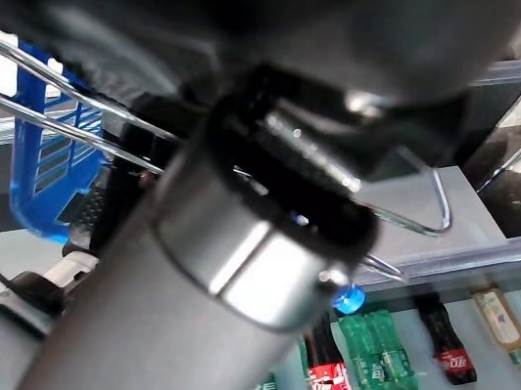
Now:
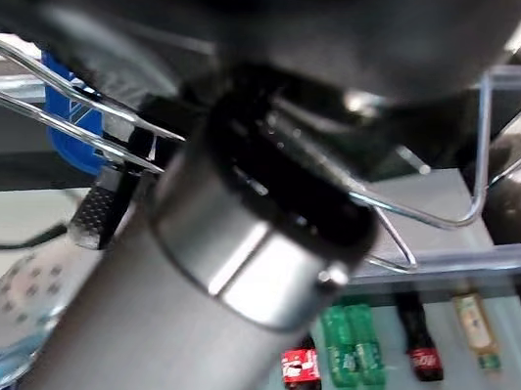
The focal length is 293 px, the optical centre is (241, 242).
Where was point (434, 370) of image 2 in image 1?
[466, 372]
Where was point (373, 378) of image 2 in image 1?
[405, 387]
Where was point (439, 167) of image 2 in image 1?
[439, 166]
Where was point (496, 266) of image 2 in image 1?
[514, 258]
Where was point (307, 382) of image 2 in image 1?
out of view
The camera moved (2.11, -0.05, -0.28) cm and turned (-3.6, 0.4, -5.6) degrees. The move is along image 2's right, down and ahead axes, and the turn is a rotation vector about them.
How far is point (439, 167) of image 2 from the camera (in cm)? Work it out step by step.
Match in image 1: (439, 166)
Lens distortion: small
Corrected for the turn = (439, 166) rotated by (3.6, -0.4, 5.6) degrees = (447, 166)
Shift in x = 447 - 439 = 8 px, too small to triangulate
Depth by eye: about 88.7 cm
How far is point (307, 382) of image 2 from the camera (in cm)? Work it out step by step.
Match in image 1: out of view, so can't triangulate
Depth by eye: about 45.0 cm
